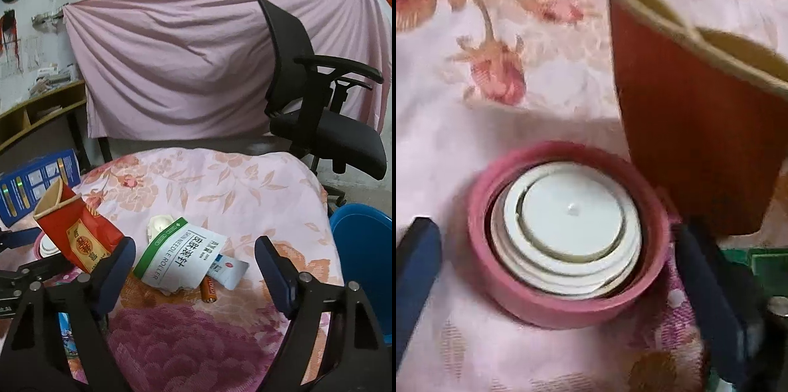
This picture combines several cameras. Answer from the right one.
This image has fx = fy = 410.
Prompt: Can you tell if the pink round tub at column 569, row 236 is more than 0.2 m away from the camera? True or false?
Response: False.

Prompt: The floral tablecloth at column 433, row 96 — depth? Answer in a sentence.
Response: The floral tablecloth at column 433, row 96 is at a depth of 0.148 m.

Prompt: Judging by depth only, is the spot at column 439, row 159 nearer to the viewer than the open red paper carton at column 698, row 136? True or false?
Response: False.

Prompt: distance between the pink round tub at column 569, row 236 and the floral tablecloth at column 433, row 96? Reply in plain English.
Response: Straight-line distance, the pink round tub at column 569, row 236 to the floral tablecloth at column 433, row 96: 0.085 m.

